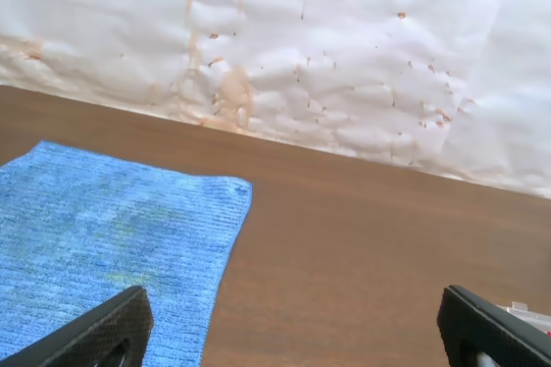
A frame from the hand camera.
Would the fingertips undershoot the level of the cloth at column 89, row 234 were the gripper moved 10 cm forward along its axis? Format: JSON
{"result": true}

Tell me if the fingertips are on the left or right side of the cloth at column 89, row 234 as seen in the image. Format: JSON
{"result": "right"}

